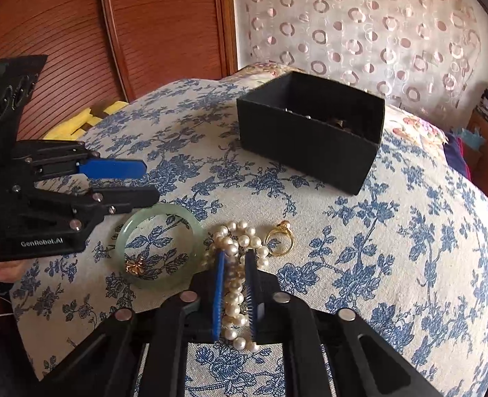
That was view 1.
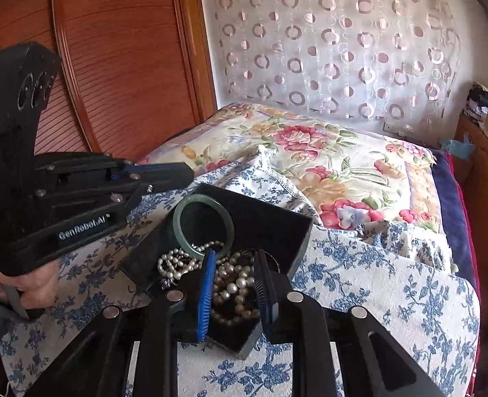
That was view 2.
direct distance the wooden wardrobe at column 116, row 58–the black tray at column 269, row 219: 98.8 centimeters.
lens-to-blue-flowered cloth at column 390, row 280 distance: 17.2 centimeters.
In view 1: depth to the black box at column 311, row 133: 15.6 centimeters.
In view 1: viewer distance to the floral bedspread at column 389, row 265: 12.7 centimeters.
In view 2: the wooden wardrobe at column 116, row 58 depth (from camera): 65.7 centimeters.
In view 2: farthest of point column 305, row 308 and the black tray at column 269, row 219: The black tray at column 269, row 219.
